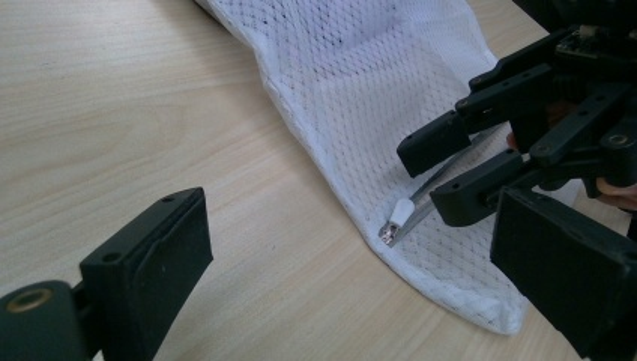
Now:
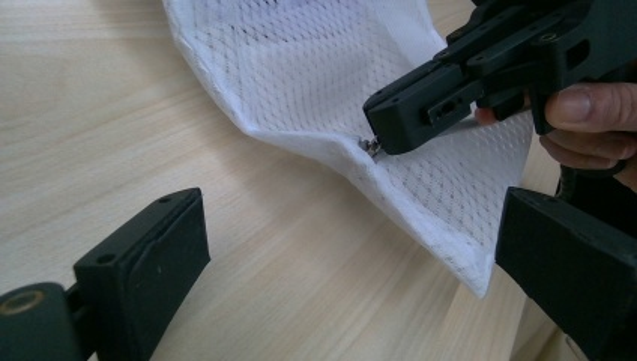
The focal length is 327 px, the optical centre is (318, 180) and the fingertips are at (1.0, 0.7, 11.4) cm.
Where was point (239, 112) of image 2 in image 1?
[314, 143]
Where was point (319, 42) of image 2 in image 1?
[379, 74]
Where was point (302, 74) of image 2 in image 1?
[366, 103]
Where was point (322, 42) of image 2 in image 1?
[381, 74]
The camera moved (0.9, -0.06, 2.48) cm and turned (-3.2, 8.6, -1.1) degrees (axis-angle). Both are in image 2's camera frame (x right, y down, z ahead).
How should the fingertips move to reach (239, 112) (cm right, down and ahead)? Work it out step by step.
Match in image 1: (314, 143)
Lens distortion: small
Corrected for the turn = (314, 143) rotated by (3.2, -8.6, 1.1) degrees = (265, 123)
Disparity in x = 265 - 239 = 26 px
Pixels from centre = 265 - 318 = -53 px
Depth = (focal length × move right - pixels from centre × move ahead) / disparity = (327 × 0.9 - (-53) × 2.48) / 26 = (294.3 - (-131.44)) / 26 = 425.74 / 26 = 16.4 cm
Right of the camera = (x - centre x) × depth / focal length = (239 - 318) × 16.4 / 327 = -4.0 cm
Down from the camera = (y - centre y) × depth / focal length = (112 - 180) × 16.4 / 327 = -3.4 cm
Offset = (right, down, depth) - fingertips = (-4.0, -3.4, 16.4) - (1.0, 0.7, 11.4) = (-5.0, -4.1, 5.0) cm
Between the fingers? no
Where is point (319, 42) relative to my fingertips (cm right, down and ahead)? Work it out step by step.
Match in image 1: (379, 74)
Lens distortion: small
Corrected for the turn = (379, 74) rotated by (3.2, -8.6, 1.1) degrees = (332, 56)
Disparity in y = 56 - 42 = 14 px
Pixels from centre = 56 - 180 = -124 px
Depth = (focal length × move down - pixels from centre × move ahead) / disparity = (327 × (-0.06) - (-124) × 2.48) / 14 = (-19.62 - (-307.52)) / 14 = 287.9 / 14 = 20.6 cm
Right of the camera = (x - centre x) × depth / focal length = (319 - 318) × 20.6 / 327 = 0.1 cm
Down from the camera = (y - centre y) × depth / focal length = (42 - 180) × 20.6 / 327 = -8.7 cm
Offset = (right, down, depth) - fingertips = (0.1, -8.7, 20.6) - (1.0, 0.7, 11.4) = (-0.9, -9.4, 9.2) cm
Between the fingers? no
